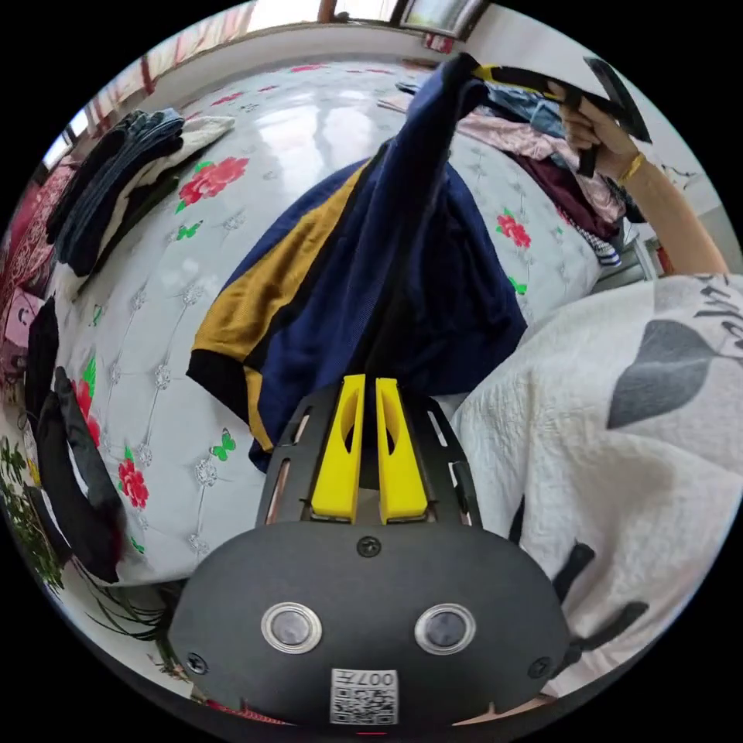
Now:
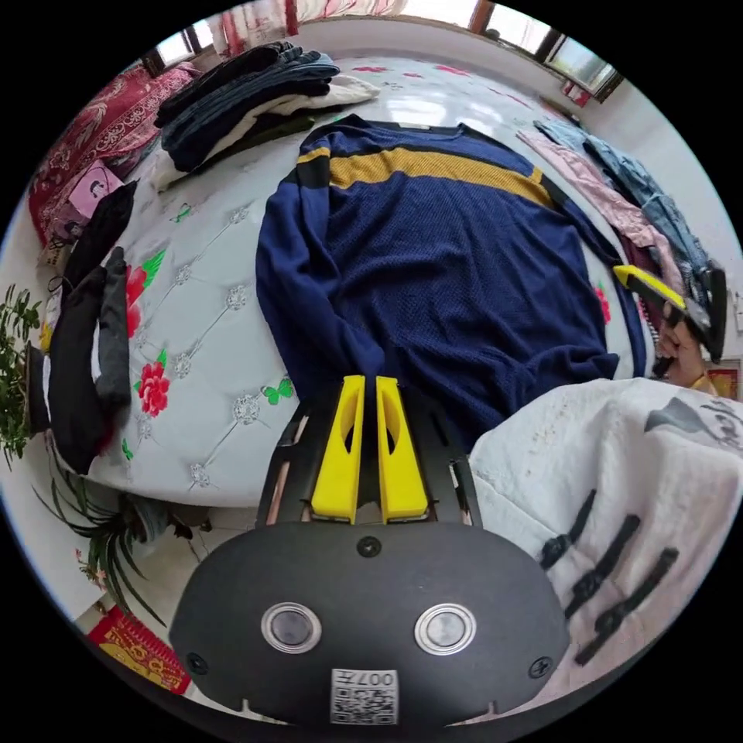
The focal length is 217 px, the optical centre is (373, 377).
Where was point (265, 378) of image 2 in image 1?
[209, 440]
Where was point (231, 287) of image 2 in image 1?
[154, 370]
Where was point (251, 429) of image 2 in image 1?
[216, 488]
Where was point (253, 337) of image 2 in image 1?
[186, 407]
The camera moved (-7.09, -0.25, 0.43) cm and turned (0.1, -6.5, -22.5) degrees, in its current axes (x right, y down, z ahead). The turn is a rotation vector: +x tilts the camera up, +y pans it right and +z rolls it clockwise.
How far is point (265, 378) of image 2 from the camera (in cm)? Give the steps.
Same point in image 1: (209, 440)
Lens distortion: too large to triangulate
Depth: about 25.4 cm
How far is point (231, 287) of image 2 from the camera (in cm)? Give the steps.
Same point in image 1: (154, 370)
Lens distortion: too large to triangulate
Depth: about 25.8 cm
